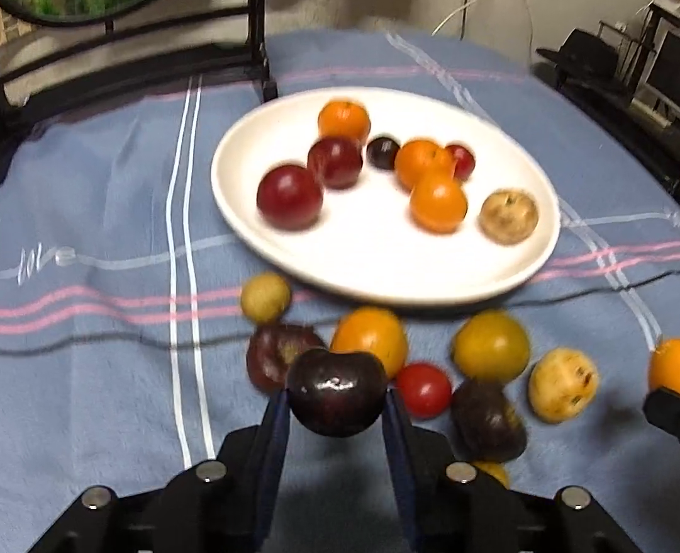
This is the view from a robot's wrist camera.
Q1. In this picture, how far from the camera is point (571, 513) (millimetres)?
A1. About 56 millimetres.

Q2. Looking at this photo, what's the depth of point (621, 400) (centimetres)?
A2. About 18.6 centimetres.

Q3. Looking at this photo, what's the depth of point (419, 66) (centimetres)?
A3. About 45.4 centimetres.

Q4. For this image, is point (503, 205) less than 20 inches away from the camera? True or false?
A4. True.

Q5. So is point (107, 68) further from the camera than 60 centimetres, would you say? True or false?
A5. False.

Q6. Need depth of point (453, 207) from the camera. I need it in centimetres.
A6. About 23.7 centimetres.

